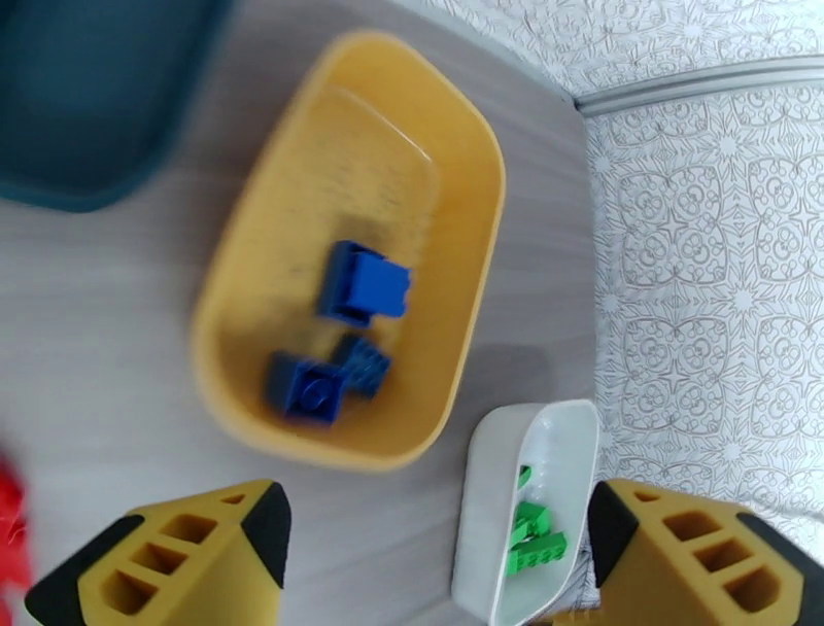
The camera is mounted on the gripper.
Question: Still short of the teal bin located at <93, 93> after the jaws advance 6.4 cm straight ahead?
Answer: Yes.

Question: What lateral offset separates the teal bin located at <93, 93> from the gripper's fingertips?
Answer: 18.8 cm to the left or so.

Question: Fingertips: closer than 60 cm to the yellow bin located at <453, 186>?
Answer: Yes.

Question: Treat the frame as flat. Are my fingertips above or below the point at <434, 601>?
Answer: The fingertips appear above the point at <434, 601> in the frame.

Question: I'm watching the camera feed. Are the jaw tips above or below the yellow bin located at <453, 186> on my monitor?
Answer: The jaw tips appear below the yellow bin located at <453, 186> in the image.

